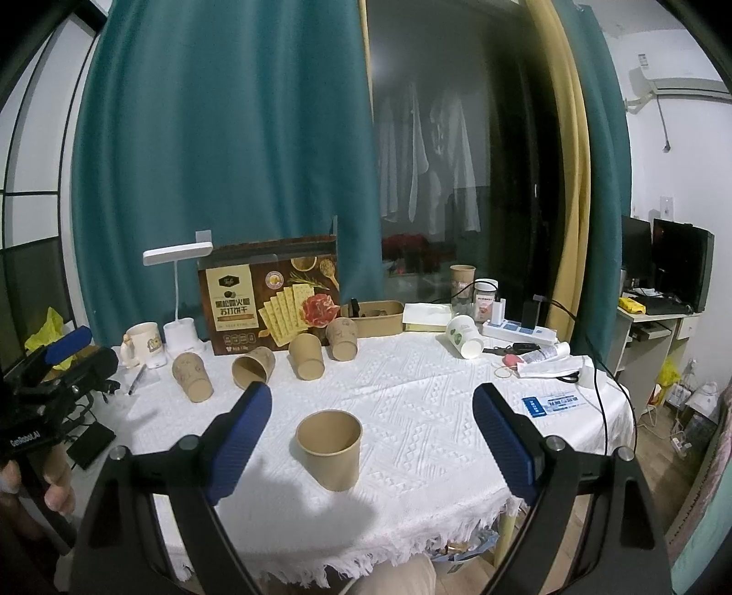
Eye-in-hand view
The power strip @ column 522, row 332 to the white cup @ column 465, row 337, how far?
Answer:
The distance of the power strip @ column 522, row 332 from the white cup @ column 465, row 337 is about 176 mm.
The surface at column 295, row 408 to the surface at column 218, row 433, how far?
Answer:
The distance of the surface at column 295, row 408 from the surface at column 218, row 433 is about 409 mm.
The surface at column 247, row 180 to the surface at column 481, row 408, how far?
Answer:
The distance of the surface at column 247, row 180 from the surface at column 481, row 408 is about 730 mm.
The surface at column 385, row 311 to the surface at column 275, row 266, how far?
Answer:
The distance of the surface at column 385, row 311 from the surface at column 275, row 266 is about 337 mm.
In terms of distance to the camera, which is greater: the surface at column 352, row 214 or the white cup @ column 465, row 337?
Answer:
In this photo, of the surface at column 352, row 214 and the white cup @ column 465, row 337, the more distant one is the surface at column 352, row 214.
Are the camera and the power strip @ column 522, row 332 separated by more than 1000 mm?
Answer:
nope
